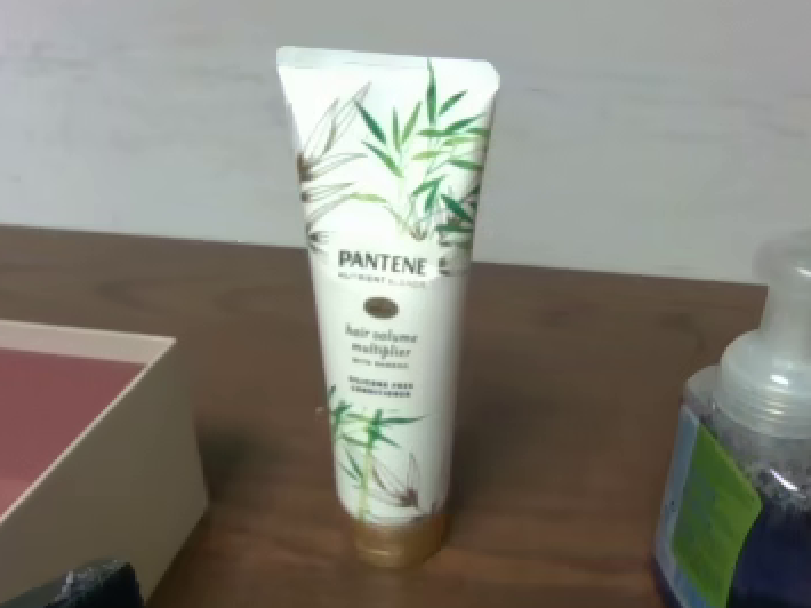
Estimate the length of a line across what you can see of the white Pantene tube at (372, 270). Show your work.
Physical size ≈ 18.5 cm
Endpoints: (354, 517), (388, 56)
Size in pixels = √((388 − 354)² + (517 − 56)²) = 462 px
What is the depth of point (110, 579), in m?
0.09
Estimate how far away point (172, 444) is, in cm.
31.6
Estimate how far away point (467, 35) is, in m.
0.53
